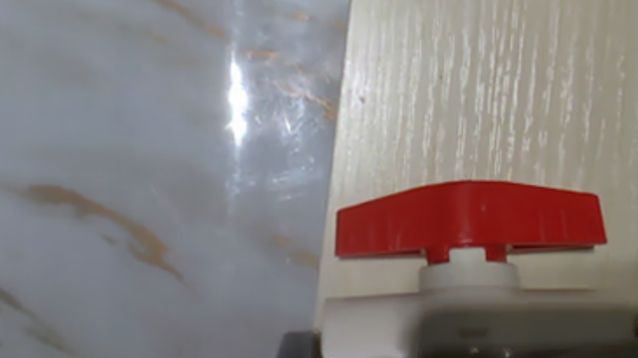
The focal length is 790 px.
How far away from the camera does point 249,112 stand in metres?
0.495

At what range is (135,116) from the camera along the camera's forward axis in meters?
0.497

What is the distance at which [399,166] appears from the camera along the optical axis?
0.230m

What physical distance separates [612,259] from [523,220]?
0.136ft

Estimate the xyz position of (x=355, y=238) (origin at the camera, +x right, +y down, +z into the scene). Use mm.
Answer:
(10, 17, 221)

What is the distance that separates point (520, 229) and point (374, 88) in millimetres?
61

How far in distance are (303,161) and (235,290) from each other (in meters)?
0.090

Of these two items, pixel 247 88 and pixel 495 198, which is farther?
pixel 247 88

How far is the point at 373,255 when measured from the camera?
22.6 cm

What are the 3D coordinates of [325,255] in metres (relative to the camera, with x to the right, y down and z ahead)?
(0.002, 0.022, 0.231)

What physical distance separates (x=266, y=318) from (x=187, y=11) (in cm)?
19.8

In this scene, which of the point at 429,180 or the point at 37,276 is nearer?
the point at 429,180

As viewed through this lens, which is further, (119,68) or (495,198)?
(119,68)

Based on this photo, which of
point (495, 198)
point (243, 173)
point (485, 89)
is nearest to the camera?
point (495, 198)

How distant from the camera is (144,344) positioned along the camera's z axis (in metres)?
0.495

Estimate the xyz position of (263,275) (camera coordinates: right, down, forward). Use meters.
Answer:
(-0.035, 0.059, 0.494)

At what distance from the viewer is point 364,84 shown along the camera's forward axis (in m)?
0.231

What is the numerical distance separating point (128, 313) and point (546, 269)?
32.9 centimetres

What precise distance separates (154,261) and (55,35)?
15.4 cm

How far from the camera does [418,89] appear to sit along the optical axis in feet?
0.756

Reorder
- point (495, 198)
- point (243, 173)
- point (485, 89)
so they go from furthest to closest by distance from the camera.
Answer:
point (243, 173), point (485, 89), point (495, 198)

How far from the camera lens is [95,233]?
0.496 m

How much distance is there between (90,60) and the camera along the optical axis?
0.498 m
